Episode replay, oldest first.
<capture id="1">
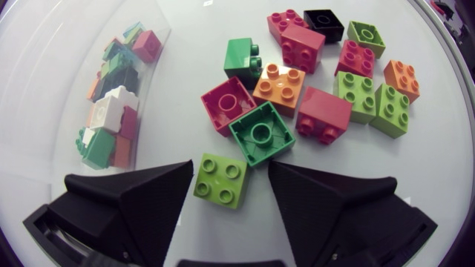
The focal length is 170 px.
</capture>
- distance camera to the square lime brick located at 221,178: 0.103 meters
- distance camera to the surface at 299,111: 0.091 meters
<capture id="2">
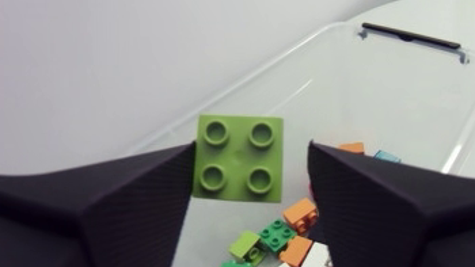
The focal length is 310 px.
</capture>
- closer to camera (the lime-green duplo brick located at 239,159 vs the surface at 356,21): The lime-green duplo brick located at 239,159
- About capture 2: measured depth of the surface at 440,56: 0.218 meters
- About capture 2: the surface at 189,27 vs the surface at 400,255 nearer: The surface at 400,255
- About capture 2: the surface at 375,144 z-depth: 0.351 meters
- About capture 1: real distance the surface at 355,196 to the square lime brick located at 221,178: 0.080 meters
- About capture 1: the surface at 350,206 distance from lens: 0.037 meters
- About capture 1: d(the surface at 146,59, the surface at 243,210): 0.184 meters
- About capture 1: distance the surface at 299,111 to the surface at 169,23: 0.246 meters
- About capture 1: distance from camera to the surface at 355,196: 0.036 meters
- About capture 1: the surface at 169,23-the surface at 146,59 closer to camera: The surface at 146,59
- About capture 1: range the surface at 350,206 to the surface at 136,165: 0.176 meters
